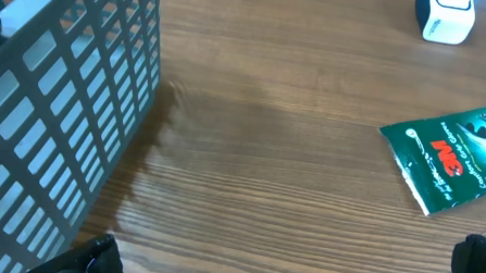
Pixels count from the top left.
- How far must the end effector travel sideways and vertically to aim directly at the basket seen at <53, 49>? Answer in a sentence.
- To point right at the basket, I need to shift 15.3 cm left and 1.9 cm up.
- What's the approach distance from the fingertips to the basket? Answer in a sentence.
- The axial distance from the jaws to the basket is 15.3 cm.
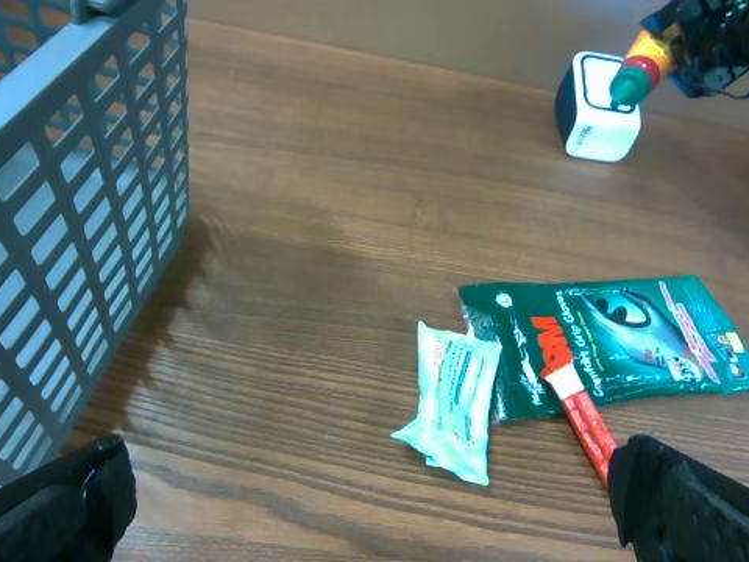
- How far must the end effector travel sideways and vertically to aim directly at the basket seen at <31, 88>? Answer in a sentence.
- To point right at the basket, I need to shift 12.9 cm left and 5.5 cm up.
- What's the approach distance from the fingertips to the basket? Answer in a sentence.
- The axial distance from the jaws to the basket is 12.9 cm.
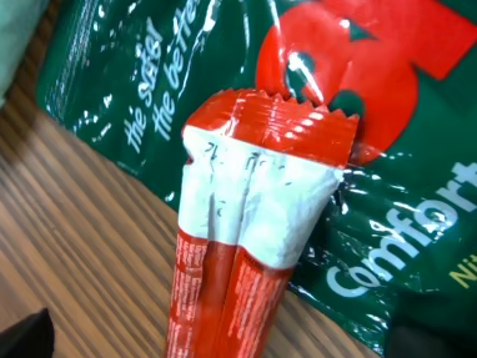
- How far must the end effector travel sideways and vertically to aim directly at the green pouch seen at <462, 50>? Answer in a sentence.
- To point right at the green pouch seen at <462, 50>, I need to shift 3.8 cm right and 6.4 cm up.
